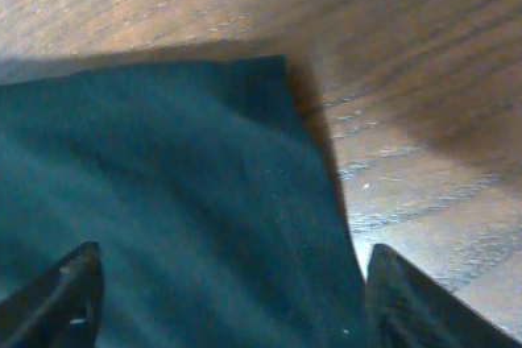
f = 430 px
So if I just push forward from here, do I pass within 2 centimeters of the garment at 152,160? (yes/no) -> no
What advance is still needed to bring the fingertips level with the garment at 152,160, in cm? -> 7.2 centimeters
